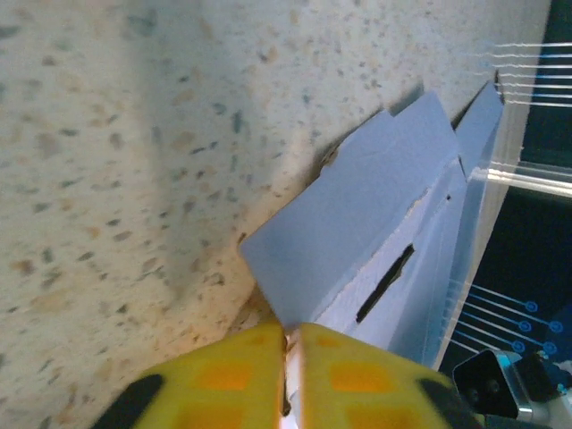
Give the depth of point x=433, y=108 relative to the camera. 15.7 cm
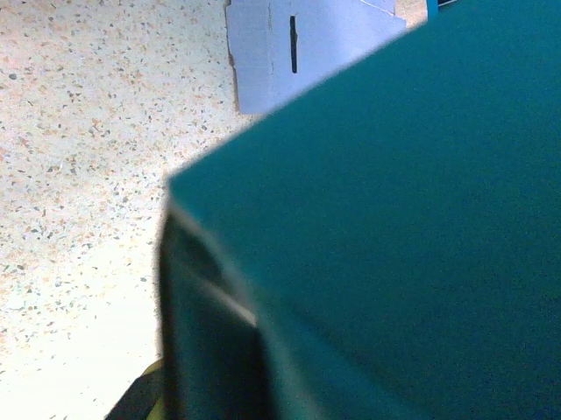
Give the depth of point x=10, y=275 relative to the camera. 18.7 cm
